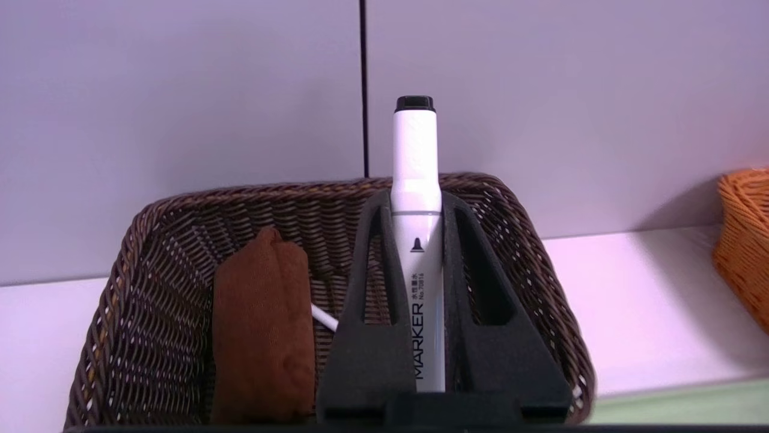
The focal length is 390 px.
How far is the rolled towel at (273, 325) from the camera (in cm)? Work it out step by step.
Physical span ≈ 7.3 cm
Edge pixels: (212, 324), (313, 326)
Span in pixels = √((313 − 212)² + (326 − 324)²) = 101 px
Distance = focal length × physical span / span in pixels = 390 × 7.3 / 101 = 28.2 cm
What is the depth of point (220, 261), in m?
0.343
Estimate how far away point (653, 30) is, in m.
0.253
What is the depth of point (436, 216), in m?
0.121
